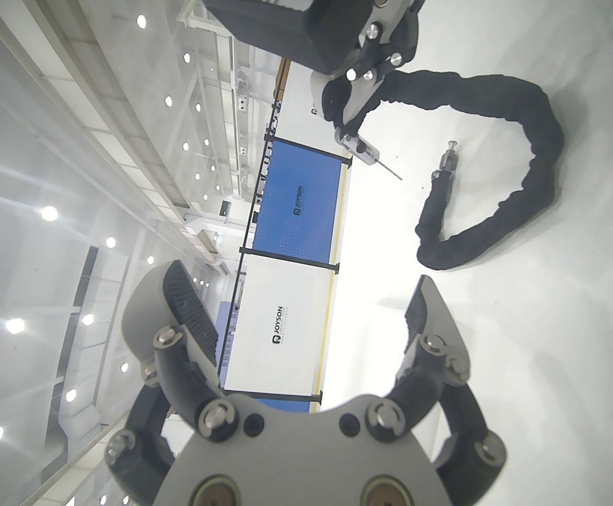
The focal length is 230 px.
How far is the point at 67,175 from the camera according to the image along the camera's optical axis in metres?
2.856

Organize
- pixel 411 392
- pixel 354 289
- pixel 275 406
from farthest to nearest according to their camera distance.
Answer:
pixel 275 406 → pixel 354 289 → pixel 411 392

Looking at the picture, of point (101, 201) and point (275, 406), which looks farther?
point (101, 201)

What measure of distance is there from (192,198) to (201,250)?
1378mm

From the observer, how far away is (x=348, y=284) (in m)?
0.483

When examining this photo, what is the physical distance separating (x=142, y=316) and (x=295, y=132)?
122.83 inches

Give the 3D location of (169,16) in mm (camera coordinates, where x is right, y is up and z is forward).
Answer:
(-2312, 4307, 3627)

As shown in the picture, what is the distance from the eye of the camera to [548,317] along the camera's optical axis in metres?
0.145

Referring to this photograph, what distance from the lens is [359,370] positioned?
34.3 cm

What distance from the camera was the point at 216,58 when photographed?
448.5 centimetres

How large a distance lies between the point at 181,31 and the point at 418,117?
19.726 feet

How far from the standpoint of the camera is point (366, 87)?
174 mm

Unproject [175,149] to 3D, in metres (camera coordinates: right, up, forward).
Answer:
(-2.589, 2.328, 4.611)

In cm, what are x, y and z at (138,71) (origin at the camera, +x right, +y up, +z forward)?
(-253.7, 295.7, 330.3)

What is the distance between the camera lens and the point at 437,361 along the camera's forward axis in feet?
0.258

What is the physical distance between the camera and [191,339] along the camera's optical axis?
8.0 centimetres

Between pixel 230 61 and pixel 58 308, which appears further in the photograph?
pixel 230 61

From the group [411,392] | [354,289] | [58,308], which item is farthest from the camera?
[58,308]

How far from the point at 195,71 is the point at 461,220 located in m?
6.418

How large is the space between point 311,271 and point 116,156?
3688 millimetres

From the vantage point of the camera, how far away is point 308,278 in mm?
2739

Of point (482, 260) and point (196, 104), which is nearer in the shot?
point (482, 260)

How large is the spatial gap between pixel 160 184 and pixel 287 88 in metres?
3.343
